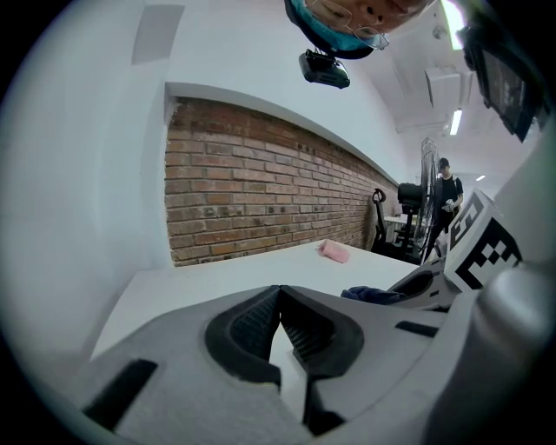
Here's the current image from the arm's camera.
Who's farther from the camera here, point (295,192) or point (365,213)? point (365,213)
How distant is point (295,192) from point (326,202)? Answer in millimeters. Just the number. 316
Which one is more distant from the lens: point (256,142) or point (327,261)? point (256,142)
In this picture, how far from the camera is point (326,202)? Answer in millimeters. Just the number. 980
Report the point-to-point distance between point (327,261) and point (262,175). Answer in millimeters. Just the number. 523
Please determine how far apart point (365,213) and point (256,142) are. Answer in millimeters. Just the number. 1457
Compute the depth of point (275,173) in camera coordinates. Answer in millimeters. Just the number. 716
Give me the depth of point (262,175). Answer in millimeters. Just the number. 673
